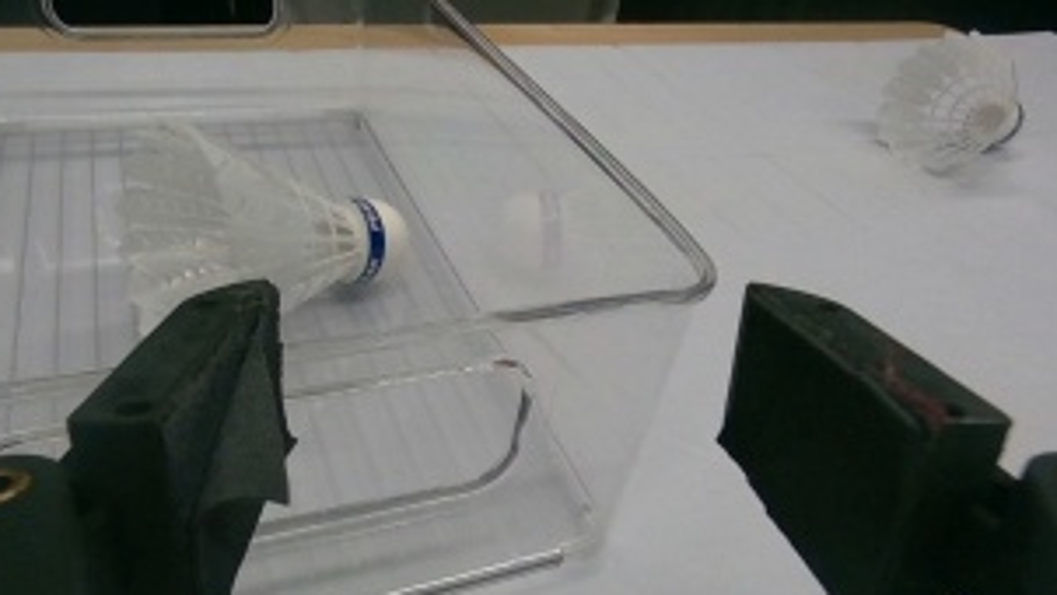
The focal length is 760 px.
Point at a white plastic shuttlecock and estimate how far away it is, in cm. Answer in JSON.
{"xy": [950, 96], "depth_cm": 38.8}
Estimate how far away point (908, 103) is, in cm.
39.4
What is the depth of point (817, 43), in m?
0.526
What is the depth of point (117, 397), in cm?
7.5
